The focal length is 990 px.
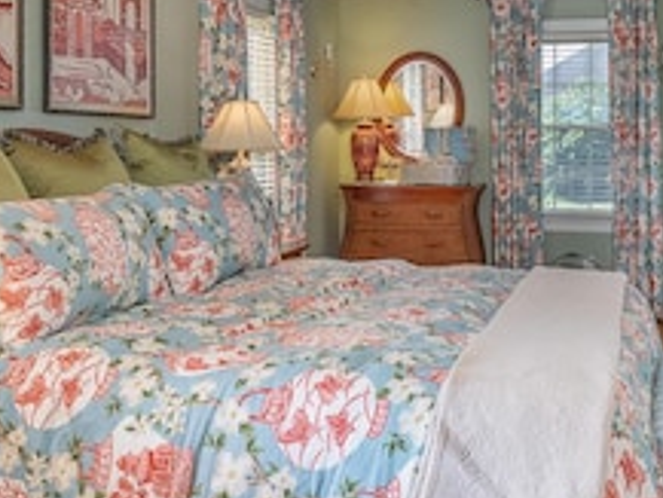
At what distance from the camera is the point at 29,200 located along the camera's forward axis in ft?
9.61

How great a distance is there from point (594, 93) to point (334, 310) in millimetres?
4666

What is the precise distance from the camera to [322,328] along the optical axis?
248 centimetres

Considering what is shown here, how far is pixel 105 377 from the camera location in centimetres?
225

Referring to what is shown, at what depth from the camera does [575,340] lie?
7.56 ft

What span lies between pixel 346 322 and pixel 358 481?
0.64m

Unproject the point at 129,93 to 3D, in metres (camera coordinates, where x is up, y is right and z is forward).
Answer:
(0.68, -0.87, 4.28)

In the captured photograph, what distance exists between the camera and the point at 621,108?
662 cm

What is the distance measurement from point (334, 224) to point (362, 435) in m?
4.99

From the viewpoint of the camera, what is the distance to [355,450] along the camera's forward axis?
1999mm

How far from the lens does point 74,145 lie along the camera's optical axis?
377 cm

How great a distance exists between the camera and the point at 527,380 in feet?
6.46

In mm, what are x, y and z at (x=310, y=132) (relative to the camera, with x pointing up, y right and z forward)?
(781, -138, 6588)

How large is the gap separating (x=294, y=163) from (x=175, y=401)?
3683 mm

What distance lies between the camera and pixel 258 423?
209cm

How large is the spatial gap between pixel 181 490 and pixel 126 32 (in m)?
2.62

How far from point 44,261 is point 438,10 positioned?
5.01 metres

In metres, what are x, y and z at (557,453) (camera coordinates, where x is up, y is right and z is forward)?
(-0.38, 0.43, 1.86)
